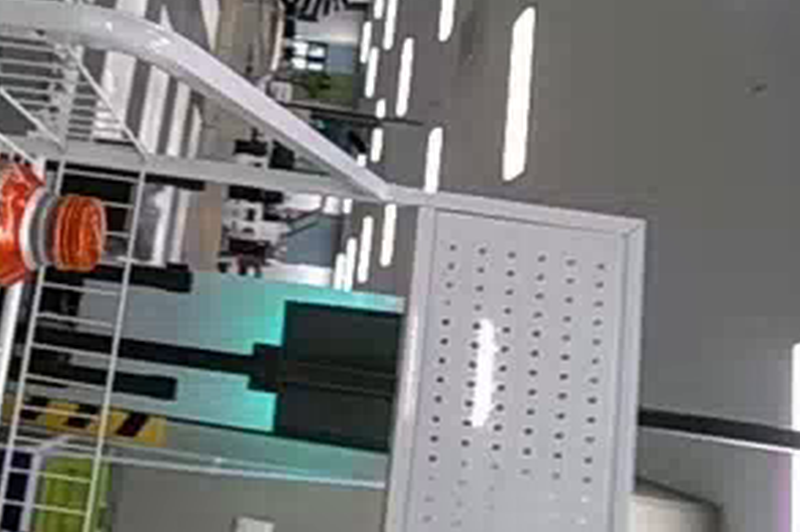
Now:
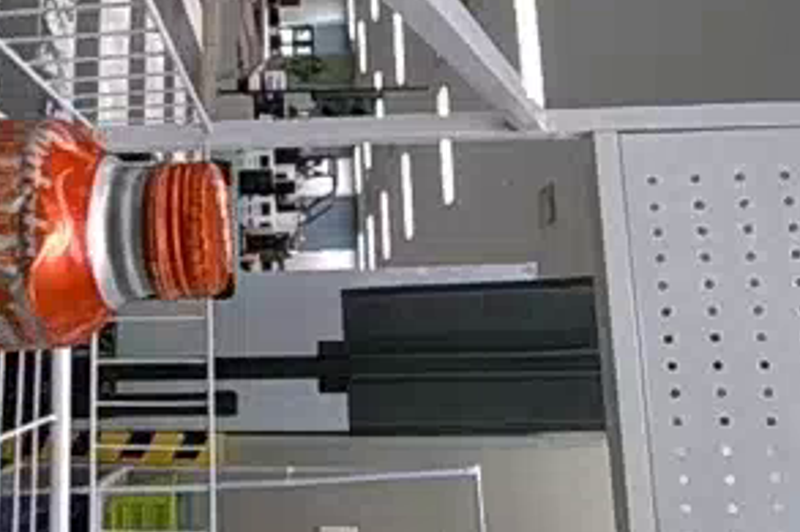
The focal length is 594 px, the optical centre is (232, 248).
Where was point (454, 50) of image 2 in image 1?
[290, 143]
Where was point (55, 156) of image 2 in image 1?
[10, 186]
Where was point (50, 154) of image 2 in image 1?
[7, 184]
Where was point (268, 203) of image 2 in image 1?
[255, 209]
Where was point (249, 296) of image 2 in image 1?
[204, 293]
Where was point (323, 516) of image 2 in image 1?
[242, 508]
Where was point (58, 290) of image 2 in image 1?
[1, 254]
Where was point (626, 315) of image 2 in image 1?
[416, 339]
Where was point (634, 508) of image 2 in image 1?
[395, 474]
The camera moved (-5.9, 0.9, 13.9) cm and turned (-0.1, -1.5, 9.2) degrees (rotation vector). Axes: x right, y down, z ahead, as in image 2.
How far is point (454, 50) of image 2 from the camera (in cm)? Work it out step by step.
Same point in image 1: (290, 143)
Lens distortion: small
With the camera's turn undone = (290, 143) rotated by (0.1, 1.5, -9.2) degrees = (288, 132)
Parallax in x = 288 - 454 = -166 px
Pixels from centre = 288 - 232 = 56 px
Depth = (focal length * move right - pixels from centre * move ahead) / parallax = (594 * (-5.9) - 56 * 13.9) / (-166) = (-3504.6 - 778.4) / (-166) = -4283 / (-166) = 25.8 cm
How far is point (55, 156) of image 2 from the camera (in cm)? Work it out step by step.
Same point in image 1: (10, 186)
Lens distortion: small
With the camera's turn undone = (10, 186) rotated by (0.1, 1.5, -9.2) degrees = (20, 220)
Parallax in y = 220 - 156 = 64 px
Pixels from centre = 220 - 248 = -28 px
Depth = (focal length * move down - pixels from centre * move ahead) / parallax = (594 * 0.9 - (-28) * 13.9) / 64 = (534.6 - (-389.2)) / 64 = 923.8 / 64 = 14.4 cm
